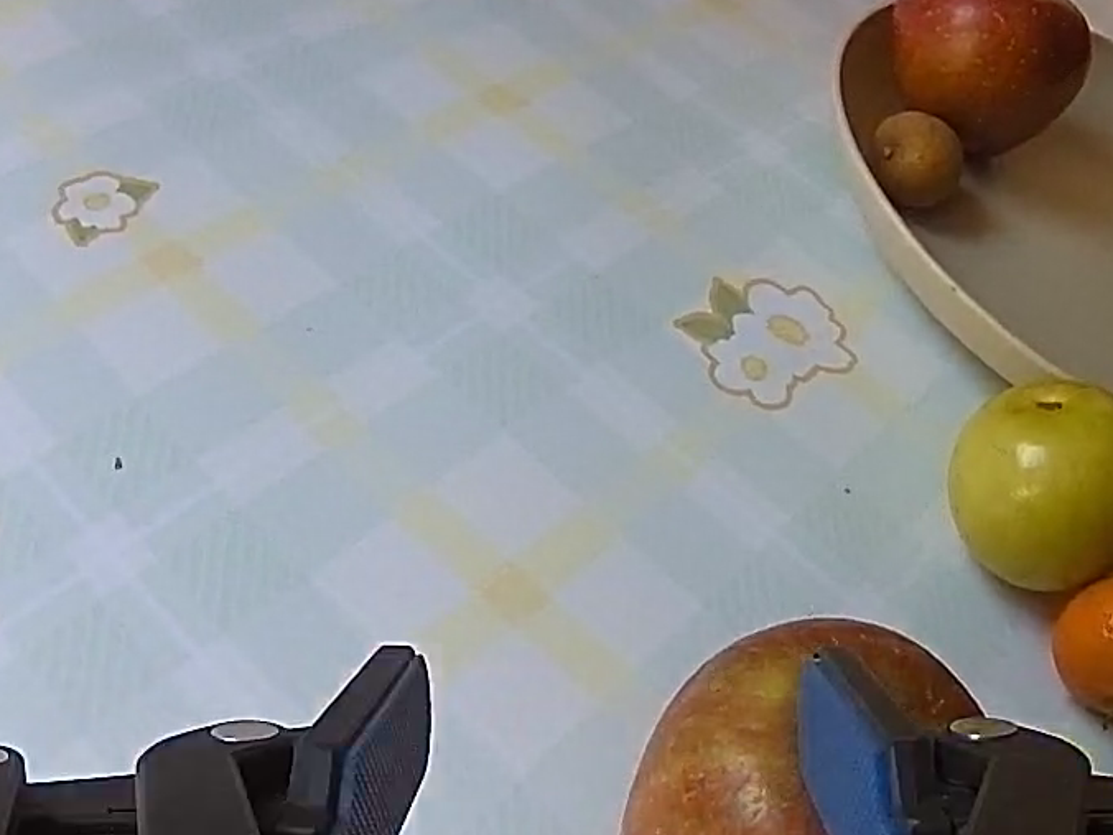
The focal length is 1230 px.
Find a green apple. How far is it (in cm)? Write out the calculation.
Position in the image: (1044, 463)
Edges: (1050, 382), (1050, 592)
Apparent size = 592 − 382 = 210 px
True size ≈ 4.6 cm
Depth = focal length × true size ÷ apparent size = 1230 × 4.6 ÷ 210 = 26.9 cm
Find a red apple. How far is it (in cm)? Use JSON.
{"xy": [990, 40], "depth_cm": 32.6}
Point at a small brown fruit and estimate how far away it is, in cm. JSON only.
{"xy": [917, 150], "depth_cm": 33.1}
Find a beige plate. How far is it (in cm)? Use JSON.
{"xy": [1062, 270], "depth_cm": 35.0}
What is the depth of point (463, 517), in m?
0.24
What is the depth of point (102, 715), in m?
0.20
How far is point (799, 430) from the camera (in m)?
0.28
